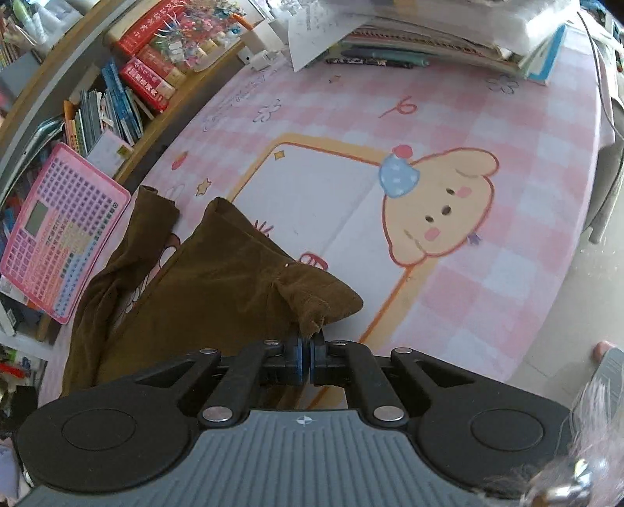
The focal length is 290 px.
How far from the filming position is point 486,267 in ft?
0.45

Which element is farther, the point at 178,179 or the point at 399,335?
the point at 178,179

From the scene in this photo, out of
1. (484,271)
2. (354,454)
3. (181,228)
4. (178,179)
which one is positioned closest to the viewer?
(354,454)

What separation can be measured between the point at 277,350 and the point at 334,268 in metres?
0.10

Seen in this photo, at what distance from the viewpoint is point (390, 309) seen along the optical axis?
0.520 feet

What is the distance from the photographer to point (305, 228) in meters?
0.22

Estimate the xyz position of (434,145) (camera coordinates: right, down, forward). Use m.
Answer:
(0.098, -0.084, 0.187)

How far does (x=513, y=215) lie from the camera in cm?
13.8

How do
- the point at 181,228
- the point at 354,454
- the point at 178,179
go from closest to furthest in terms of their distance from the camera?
the point at 354,454
the point at 181,228
the point at 178,179

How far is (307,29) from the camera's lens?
0.28m

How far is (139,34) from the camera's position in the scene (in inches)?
15.95

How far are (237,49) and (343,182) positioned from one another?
50.4 cm

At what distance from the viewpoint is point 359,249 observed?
18.5 centimetres

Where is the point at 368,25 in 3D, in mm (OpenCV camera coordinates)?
(74, -261, 240)

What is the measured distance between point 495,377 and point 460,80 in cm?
24.3

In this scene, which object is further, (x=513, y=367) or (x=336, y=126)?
(x=336, y=126)

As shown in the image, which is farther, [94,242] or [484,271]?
[94,242]

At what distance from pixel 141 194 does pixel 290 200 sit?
0.665ft

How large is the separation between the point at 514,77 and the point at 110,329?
509 millimetres

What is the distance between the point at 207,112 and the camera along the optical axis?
46.1cm

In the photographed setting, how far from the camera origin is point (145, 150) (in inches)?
18.97

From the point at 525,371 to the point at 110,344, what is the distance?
14.78 inches

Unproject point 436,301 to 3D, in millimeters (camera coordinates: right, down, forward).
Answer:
(74, 23, 146)
